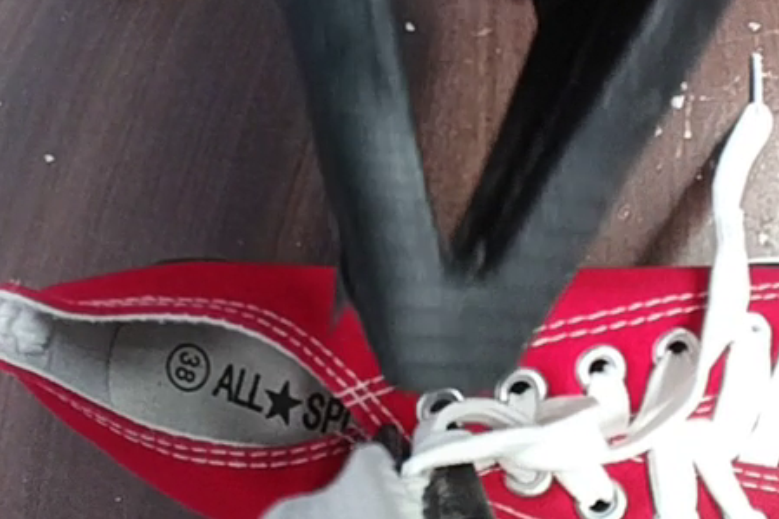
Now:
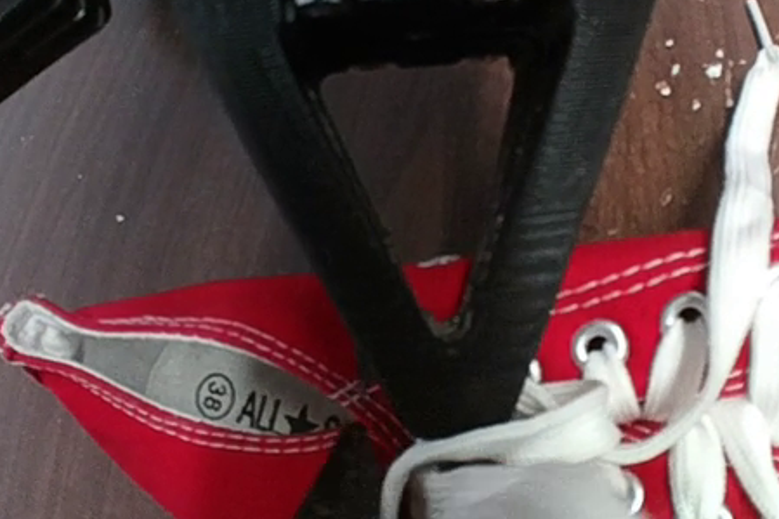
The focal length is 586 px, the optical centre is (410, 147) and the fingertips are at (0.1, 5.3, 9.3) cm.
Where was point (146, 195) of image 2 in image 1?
[80, 136]
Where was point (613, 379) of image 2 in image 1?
[607, 400]
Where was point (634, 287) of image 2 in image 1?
[635, 320]
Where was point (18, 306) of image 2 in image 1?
out of view
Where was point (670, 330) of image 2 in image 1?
[661, 360]
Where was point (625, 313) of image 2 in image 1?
[625, 342]
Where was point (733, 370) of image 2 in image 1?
[704, 396]
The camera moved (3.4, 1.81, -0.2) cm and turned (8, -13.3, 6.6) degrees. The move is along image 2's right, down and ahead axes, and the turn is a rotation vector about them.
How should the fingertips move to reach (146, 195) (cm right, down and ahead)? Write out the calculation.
In image 1: (80, 136)
Lens distortion: too large to triangulate
Estimated depth: about 22.8 cm
Right of the camera: about -11.1 cm
Down from the camera: about 2.0 cm
From the fingertips = (right, down, depth) - fingertips = (-11.1, 2.0, 22.8) - (0.1, 5.3, 9.3) = (-11.2, -3.3, 13.5) cm
Between the fingers? no
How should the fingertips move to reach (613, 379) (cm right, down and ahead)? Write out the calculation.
In image 1: (607, 400)
Lens distortion: large, but it has little effect on this depth
Without the rotation = (607, 400) rotated by (-8, 13.3, -6.6) degrees = (839, 506)
Disparity in x = 839 - 613 = 226 px
Pixels from centre = 839 - 410 = 429 px
Depth = (focal length * move right - pixels from centre * move ahead) / disparity = (586 * 3.4 - 429 * (-0.2)) / 226 = (1992.4 - (-85.8)) / 226 = 2078.2 / 226 = 9.2 cm
Right of the camera: about 3.5 cm
Down from the camera: about 4.0 cm
From the fingertips = (right, down, depth) - fingertips = (3.5, 4.0, 9.2) - (0.1, 5.3, 9.3) = (3.4, -1.3, -0.1) cm
Between the fingers? maybe
